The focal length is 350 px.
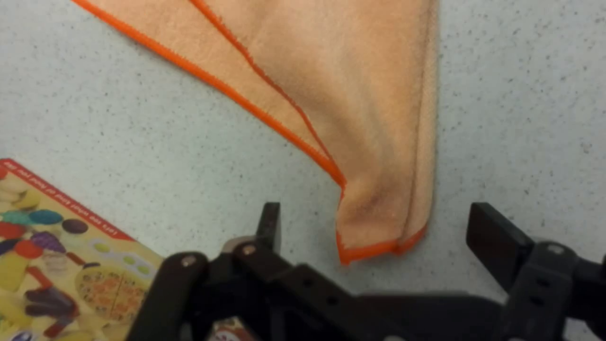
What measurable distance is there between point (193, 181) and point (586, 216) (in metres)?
0.241

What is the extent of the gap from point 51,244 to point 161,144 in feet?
0.308

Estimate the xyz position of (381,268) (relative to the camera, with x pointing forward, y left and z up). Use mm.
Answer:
(231, -52, -65)

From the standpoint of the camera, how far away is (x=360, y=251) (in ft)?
0.690

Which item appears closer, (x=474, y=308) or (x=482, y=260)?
(x=474, y=308)

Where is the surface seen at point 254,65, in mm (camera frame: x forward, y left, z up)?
(207, 30, 63)

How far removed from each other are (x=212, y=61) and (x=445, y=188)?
161 millimetres

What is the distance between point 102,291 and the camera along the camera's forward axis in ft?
0.711

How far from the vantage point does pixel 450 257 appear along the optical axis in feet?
0.717

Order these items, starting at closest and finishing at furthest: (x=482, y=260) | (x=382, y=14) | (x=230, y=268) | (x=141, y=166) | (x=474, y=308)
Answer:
1. (x=474, y=308)
2. (x=230, y=268)
3. (x=482, y=260)
4. (x=382, y=14)
5. (x=141, y=166)

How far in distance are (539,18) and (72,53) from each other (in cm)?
28.0

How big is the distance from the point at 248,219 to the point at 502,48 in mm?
183

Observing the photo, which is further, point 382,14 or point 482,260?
point 382,14

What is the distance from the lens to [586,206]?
19.2 centimetres

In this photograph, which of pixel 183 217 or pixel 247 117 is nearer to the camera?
pixel 247 117

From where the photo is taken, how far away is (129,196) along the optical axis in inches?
10.18

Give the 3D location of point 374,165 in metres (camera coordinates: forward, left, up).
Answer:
(0.196, -0.039, 0.003)

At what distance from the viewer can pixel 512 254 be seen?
4.96 inches

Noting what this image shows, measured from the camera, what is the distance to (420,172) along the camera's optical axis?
0.653ft

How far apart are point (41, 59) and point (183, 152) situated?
11.8cm

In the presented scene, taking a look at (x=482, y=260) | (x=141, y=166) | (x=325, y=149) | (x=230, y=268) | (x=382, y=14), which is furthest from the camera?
(x=141, y=166)

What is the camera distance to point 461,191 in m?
0.205

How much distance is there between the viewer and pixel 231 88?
21.5 cm
